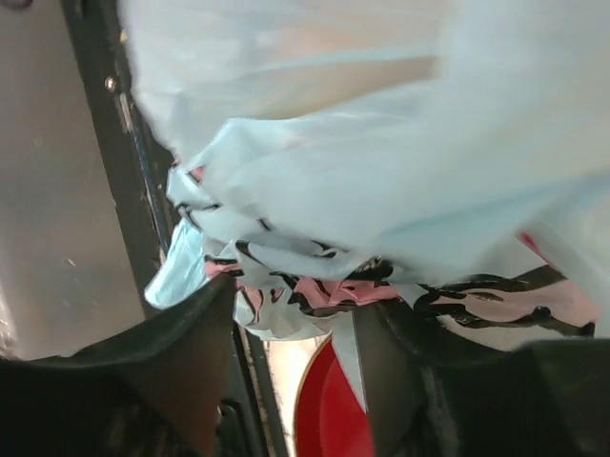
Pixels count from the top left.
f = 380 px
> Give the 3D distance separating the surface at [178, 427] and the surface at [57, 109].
around 44.9 cm
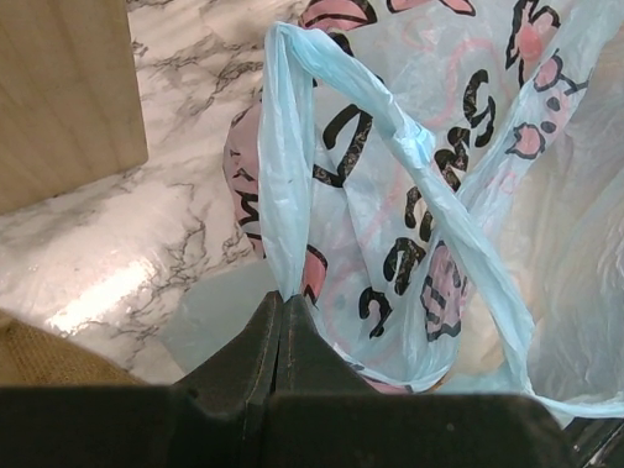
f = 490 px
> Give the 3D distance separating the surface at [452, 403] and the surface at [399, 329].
around 15.5 cm
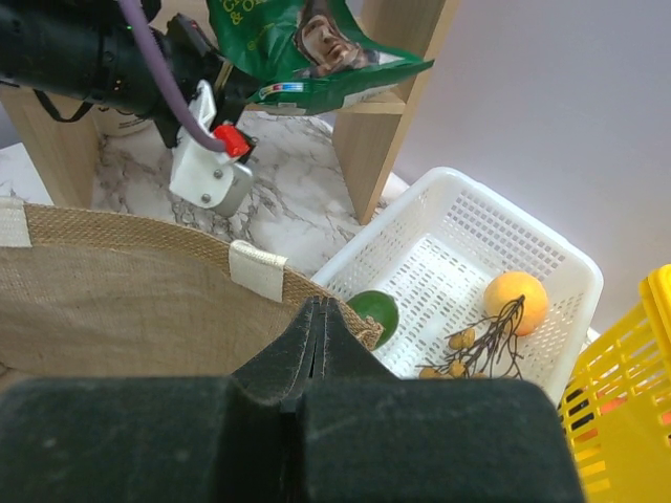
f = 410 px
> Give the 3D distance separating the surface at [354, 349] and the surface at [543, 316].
around 50.3 cm
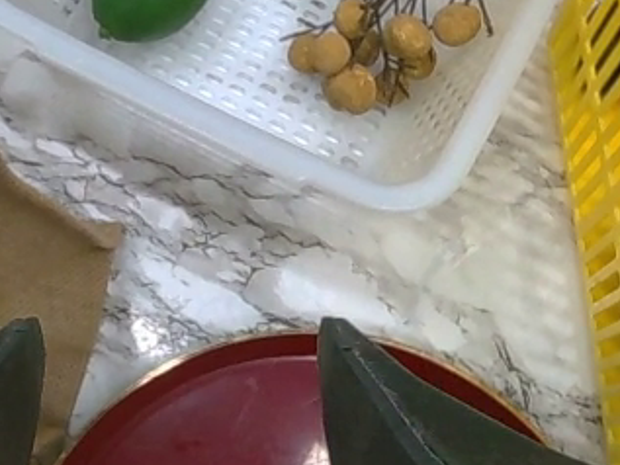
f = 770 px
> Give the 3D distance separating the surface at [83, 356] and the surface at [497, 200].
around 25.2 cm
